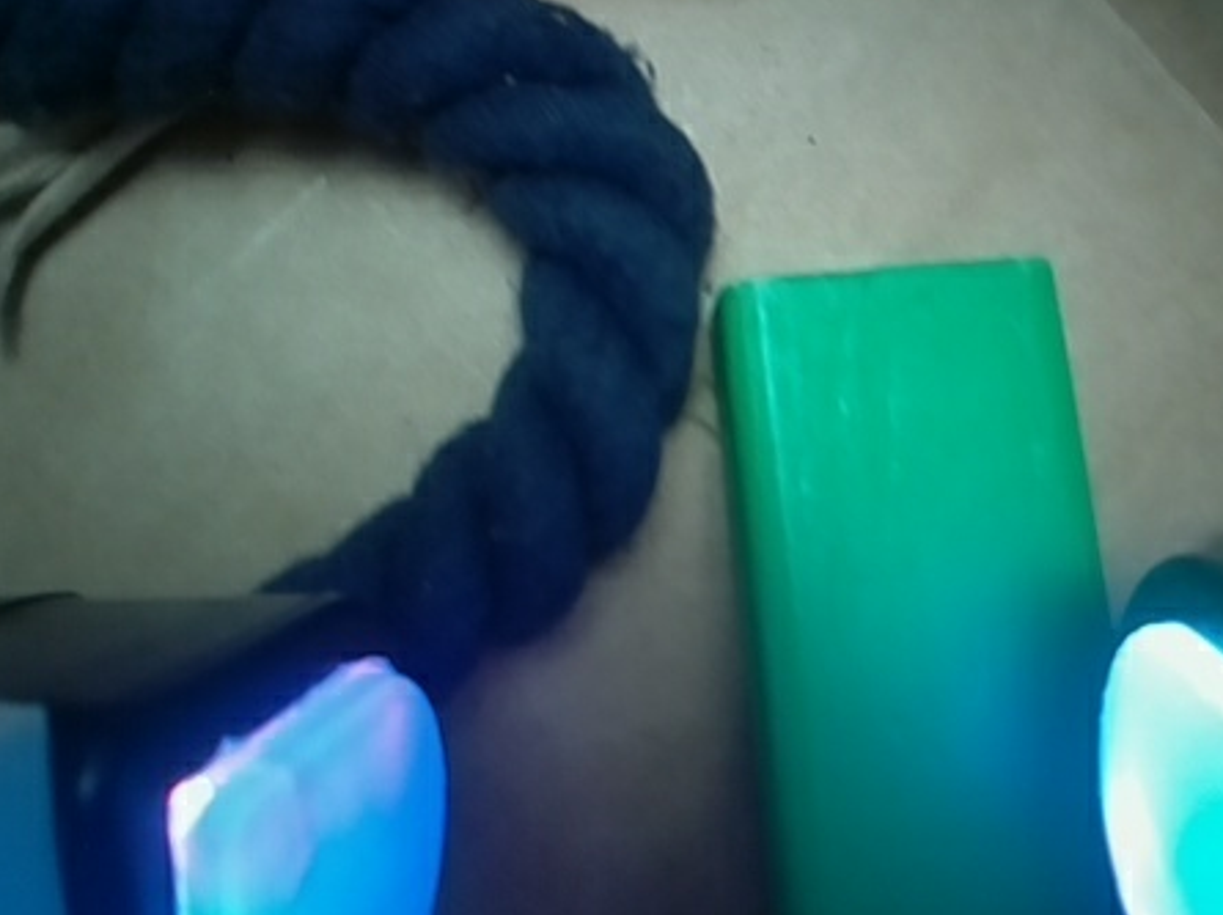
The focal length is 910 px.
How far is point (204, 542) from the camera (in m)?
0.083
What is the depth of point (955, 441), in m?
0.079
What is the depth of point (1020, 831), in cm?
7.6
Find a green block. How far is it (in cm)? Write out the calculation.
Location: (908, 479)
Edges: (757, 649), (1106, 608)
Size in pixels = √((1106 - 757)² + (649 - 608)²) = 351 px
Real size ≈ 3.1 cm
Depth = focal length × real size / size in pixels = 910 × 3.1 / 351 = 8.0 cm
